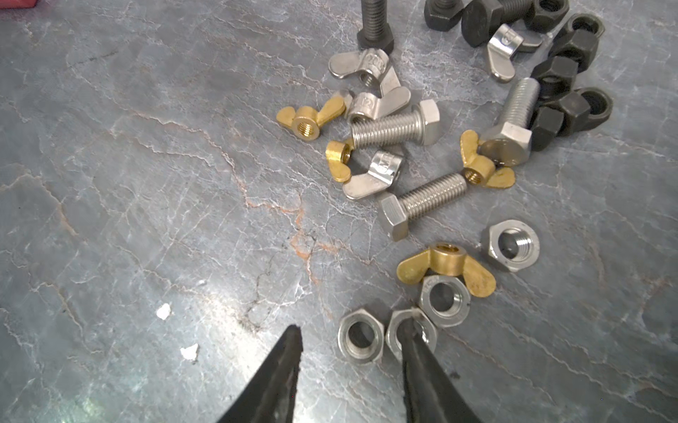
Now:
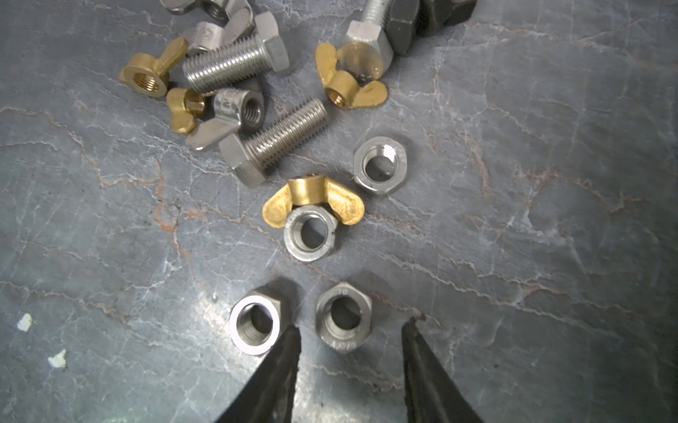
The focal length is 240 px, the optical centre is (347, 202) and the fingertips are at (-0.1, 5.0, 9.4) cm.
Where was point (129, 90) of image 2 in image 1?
[279, 128]
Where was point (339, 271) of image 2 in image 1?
[458, 329]
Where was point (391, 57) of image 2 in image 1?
[529, 153]
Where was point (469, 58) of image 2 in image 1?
[591, 163]
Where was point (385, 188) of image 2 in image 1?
[518, 267]
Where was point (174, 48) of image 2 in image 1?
[335, 107]
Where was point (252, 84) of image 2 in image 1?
[396, 148]
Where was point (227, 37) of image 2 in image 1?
[384, 108]
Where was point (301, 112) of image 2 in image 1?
[446, 184]
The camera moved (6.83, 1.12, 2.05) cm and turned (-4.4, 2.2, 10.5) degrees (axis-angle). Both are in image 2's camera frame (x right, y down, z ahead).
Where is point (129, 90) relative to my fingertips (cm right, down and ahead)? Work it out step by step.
Same point in image 1: (279, 128)
Lens distortion: small
Without the rotation = (279, 128) rotated by (4.4, -2.2, -10.5) degrees = (252, 121)
Shift in x = 252 - 129 = 123 px
Pixels from centre = 252 - 347 = -95 px
Depth = (focal length * move right - pixels from centre * move ahead) / shift = (240 * 6.83 - (-95) * 2.05) / 123 = (1639.2 - (-194.75)) / 123 = 1833.95 / 123 = 14.9 cm
Right of the camera ~ -13.6 cm
Down from the camera ~ -6.6 cm
Offset = (right, down, depth) - fingertips = (-13.6, -6.6, 14.9) - (-0.1, 5.0, 9.4) = (-13.5, -11.6, 5.5) cm
If I closed now, would that point be between the fingertips? no
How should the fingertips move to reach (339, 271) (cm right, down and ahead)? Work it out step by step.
Same point in image 1: (458, 329)
Lens distortion: small
Without the rotation = (458, 329) rotated by (4.4, -2.2, -10.5) degrees = (462, 284)
Shift in x = 462 - 339 = 123 px
Pixels from centre = 462 - 347 = 115 px
Depth = (focal length * move right - pixels from centre * move ahead) / shift = (240 * 6.83 - 115 * 2.05) / 123 = (1639.2 - 235.75) / 123 = 1403.45 / 123 = 11.4 cm
Right of the camera ~ -0.4 cm
Down from the camera ~ 3.1 cm
Offset = (right, down, depth) - fingertips = (-0.4, 3.1, 11.4) - (-0.1, 5.0, 9.4) = (-0.3, -1.9, 2.0) cm
If I closed now, would that point be between the fingertips? no
